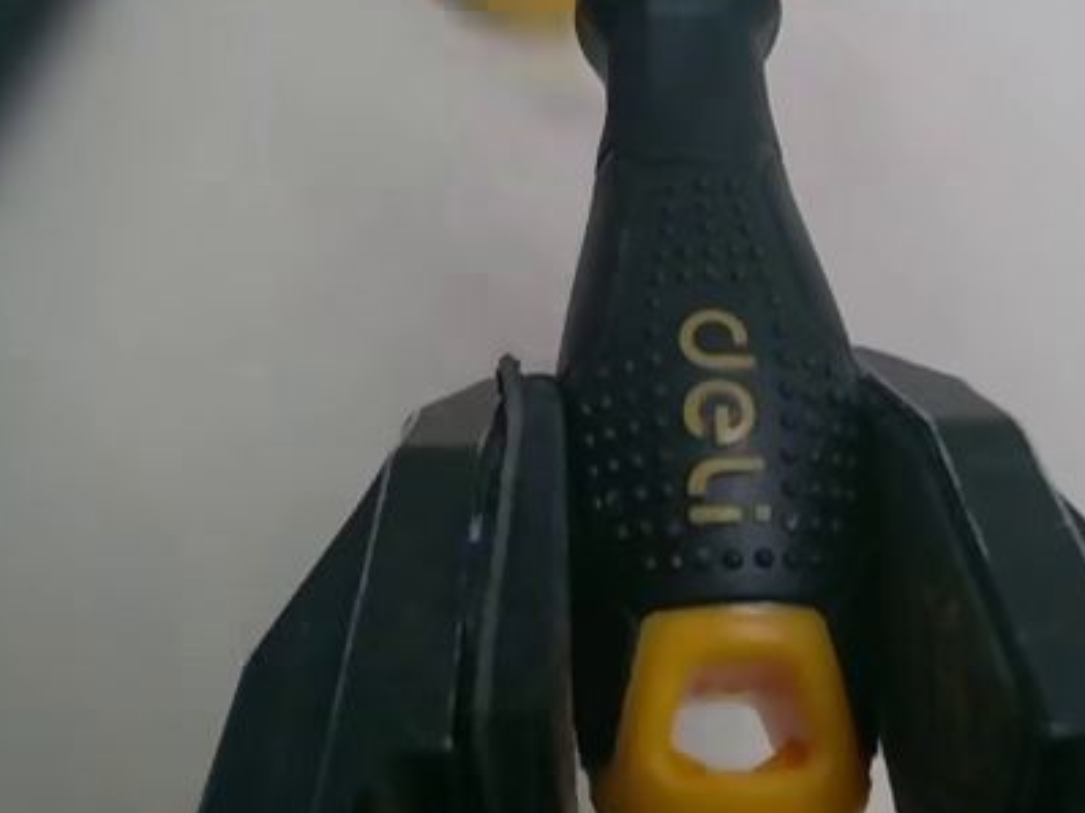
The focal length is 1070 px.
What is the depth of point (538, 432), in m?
0.075
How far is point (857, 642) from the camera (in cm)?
7.4
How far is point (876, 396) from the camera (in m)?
0.080
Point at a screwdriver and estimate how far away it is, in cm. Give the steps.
Location: (707, 364)
Opposite edges: (577, 276), (819, 265)
Span in pixels = sqrt((819 - 577)**2 + (276 - 265)**2) = 242 px
Real span ~ 1.9 cm
Distance = focal length * real span / span in pixels = 1070 * 1.9 / 242 = 8.4 cm
